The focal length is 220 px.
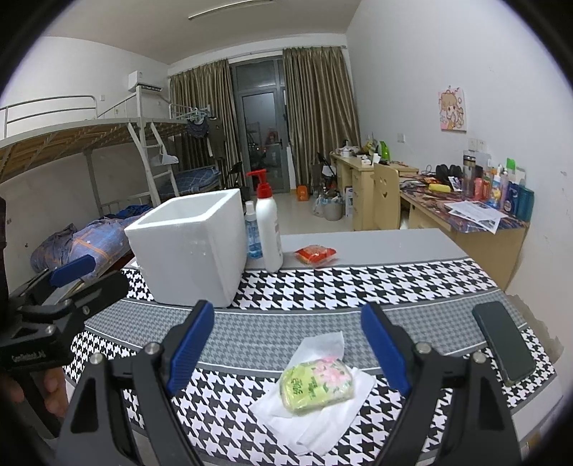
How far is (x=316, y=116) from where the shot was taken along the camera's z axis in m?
3.253

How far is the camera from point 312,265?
1.454ft

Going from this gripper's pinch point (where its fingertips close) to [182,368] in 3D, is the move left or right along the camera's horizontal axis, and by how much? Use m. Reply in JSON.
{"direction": "left", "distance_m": 0.043}

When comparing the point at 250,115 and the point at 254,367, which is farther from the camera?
the point at 250,115

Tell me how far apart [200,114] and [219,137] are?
0.641 meters

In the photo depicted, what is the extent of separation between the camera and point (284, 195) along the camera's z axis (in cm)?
386.5

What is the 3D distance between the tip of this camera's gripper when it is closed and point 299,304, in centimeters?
22.8

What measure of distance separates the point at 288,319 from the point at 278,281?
0.330ft

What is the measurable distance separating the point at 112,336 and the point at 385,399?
437 mm

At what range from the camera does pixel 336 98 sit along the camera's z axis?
3.069m

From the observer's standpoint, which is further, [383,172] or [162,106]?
[162,106]

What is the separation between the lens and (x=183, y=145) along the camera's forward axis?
11.504 feet

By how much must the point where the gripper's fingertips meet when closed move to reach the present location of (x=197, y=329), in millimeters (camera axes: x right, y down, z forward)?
(-43, 3, -38)

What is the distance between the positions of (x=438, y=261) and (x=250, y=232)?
0.423 meters

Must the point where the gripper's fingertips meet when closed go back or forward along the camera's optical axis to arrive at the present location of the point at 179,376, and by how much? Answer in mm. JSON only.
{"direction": "back", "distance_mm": 63}

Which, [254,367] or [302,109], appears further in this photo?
[302,109]

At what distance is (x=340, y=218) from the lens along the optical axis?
8.646 feet

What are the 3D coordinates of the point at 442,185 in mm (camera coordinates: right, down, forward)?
(796, -298, 889)

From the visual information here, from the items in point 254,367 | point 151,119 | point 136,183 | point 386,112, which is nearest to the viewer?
point 254,367

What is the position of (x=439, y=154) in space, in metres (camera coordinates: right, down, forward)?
(1.135, -0.669, 1.245)

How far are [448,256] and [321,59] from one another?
3.946 m

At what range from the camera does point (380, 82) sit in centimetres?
191.5

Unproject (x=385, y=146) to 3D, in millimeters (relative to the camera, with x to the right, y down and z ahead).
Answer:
(1155, -1148, 2206)

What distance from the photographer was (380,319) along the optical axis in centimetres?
9.6

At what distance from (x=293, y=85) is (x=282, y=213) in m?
2.260

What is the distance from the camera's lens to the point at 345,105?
10.156ft

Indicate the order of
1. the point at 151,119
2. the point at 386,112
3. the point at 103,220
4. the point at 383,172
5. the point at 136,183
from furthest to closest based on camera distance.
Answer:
1. the point at 136,183
2. the point at 386,112
3. the point at 151,119
4. the point at 103,220
5. the point at 383,172
